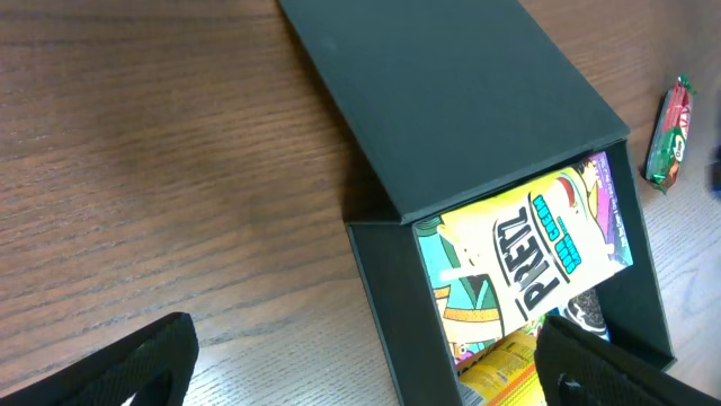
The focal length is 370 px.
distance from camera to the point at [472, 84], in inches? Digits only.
9.3
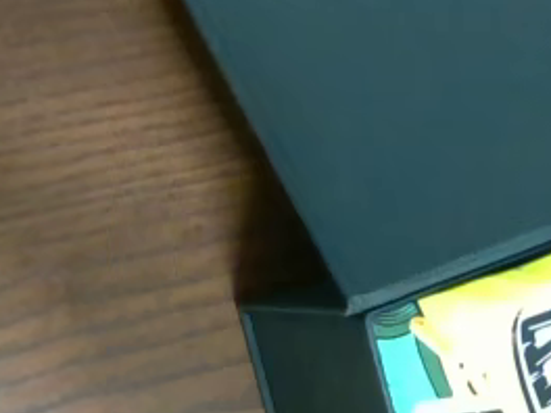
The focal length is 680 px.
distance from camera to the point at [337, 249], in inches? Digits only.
7.4
